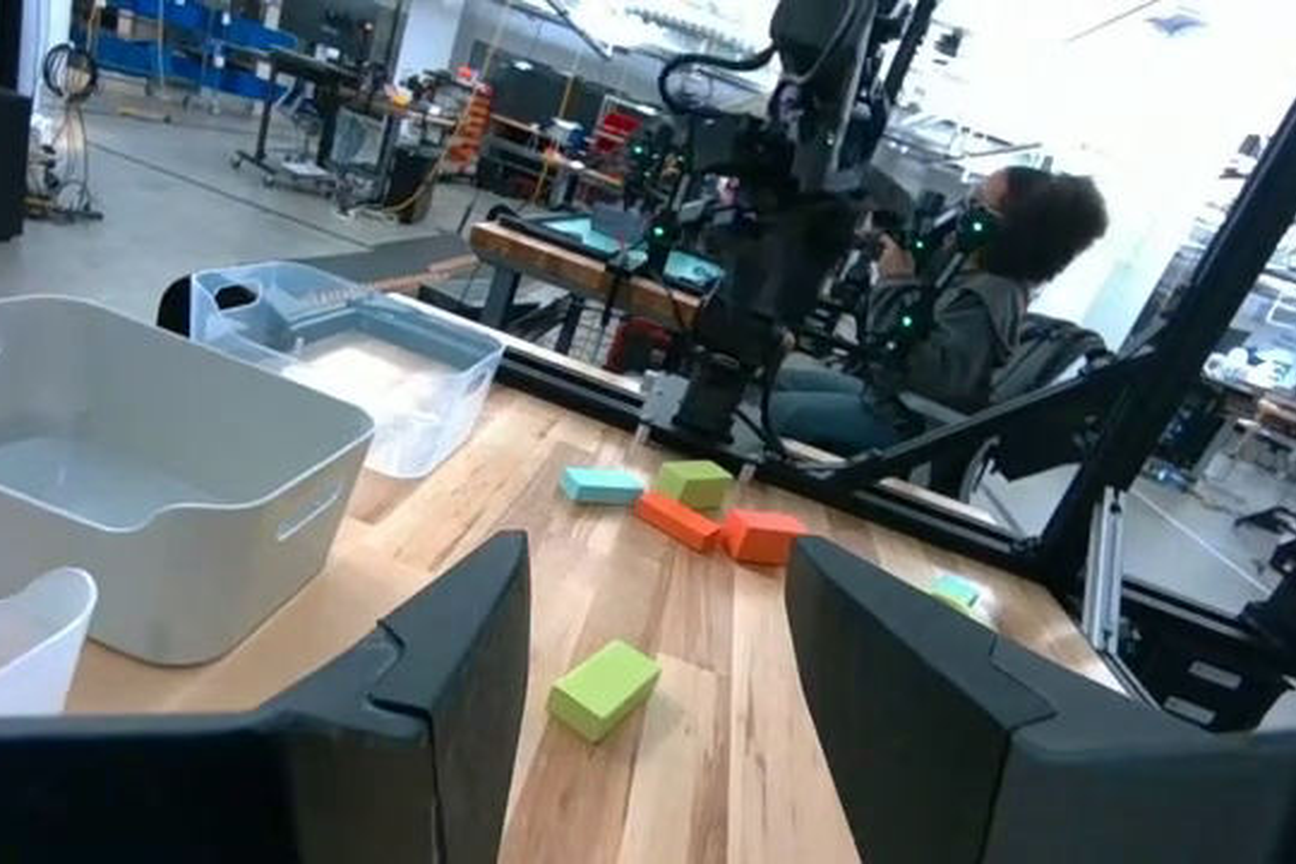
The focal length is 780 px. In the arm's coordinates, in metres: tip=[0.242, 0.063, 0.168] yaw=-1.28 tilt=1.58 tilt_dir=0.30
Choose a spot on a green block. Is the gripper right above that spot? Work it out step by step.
Green block: pixel (596, 694)
Spot straight below the gripper: below the picture
Error right in the picture: about 0.036 m
Error up in the picture: about 0.196 m
Picture right, in the arm's axes = (cos(yaw), sin(yaw)) = (cos(-1.28), sin(-1.28)) = (0.287, -0.958)
Picture up, in the arm's axes = (-sin(yaw), cos(yaw)) = (0.958, 0.287)
Move = error right * picture right + error up * picture up = 0.036 * (0.287, -0.958) + 0.196 * (0.958, 0.287) = (0.198, 0.022) m
Goal = tip + move = (0.242, 0.063) + (0.198, 0.022) = (0.440, 0.085) m
Distance to move = sqrt(0.198^2 + 0.022^2) = 0.199 m
Lined up (within 0.02 m)? 0.199 >= 0.02, so no
